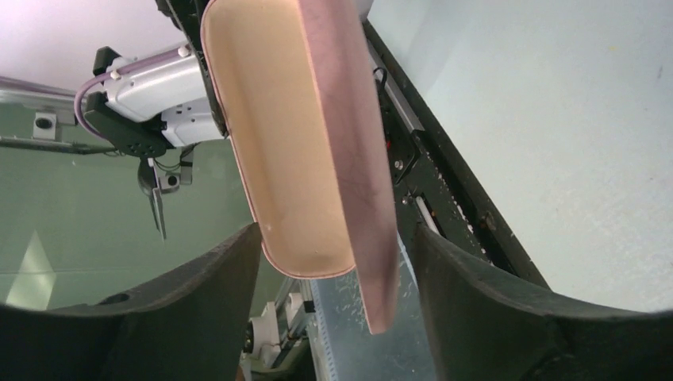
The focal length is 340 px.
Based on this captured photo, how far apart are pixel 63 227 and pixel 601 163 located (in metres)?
1.41

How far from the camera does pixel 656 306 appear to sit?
0.24 meters

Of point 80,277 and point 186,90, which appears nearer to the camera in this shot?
point 186,90

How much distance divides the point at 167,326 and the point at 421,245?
0.299 feet

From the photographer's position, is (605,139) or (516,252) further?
(516,252)

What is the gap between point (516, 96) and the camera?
13.73 inches

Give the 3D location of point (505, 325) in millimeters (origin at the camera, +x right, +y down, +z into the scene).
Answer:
(32, 26, 66)

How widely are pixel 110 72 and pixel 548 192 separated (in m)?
0.48

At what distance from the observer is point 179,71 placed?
36.9cm

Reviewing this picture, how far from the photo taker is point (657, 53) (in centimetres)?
24.4

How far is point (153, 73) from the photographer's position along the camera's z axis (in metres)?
0.38

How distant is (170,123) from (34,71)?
422mm

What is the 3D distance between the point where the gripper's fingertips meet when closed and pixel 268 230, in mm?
62

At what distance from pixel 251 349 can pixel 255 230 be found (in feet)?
3.58

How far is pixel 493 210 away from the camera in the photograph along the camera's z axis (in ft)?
1.22

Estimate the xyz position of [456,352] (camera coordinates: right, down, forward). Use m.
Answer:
(0.032, 0.044, 0.092)

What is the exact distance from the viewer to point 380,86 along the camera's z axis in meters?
0.57

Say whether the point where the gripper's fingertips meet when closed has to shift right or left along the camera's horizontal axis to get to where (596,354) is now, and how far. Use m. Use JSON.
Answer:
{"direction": "right", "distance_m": 0.038}

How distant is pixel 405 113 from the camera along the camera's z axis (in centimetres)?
51.5

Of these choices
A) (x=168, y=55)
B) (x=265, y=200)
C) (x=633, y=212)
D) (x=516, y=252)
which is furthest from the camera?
(x=168, y=55)

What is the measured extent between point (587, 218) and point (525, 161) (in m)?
0.08

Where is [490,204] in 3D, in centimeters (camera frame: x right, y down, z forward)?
(16.6, 1.5, 37.4)

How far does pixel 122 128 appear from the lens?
419 millimetres

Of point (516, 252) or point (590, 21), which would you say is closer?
point (590, 21)

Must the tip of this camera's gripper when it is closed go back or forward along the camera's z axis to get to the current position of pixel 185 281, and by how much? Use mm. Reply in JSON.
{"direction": "back", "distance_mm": 65}

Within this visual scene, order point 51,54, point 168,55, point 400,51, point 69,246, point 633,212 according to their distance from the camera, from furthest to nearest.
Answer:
point 69,246 > point 51,54 > point 400,51 > point 168,55 > point 633,212

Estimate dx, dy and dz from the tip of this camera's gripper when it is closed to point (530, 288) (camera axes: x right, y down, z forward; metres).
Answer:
(0.048, 0.007, -0.068)
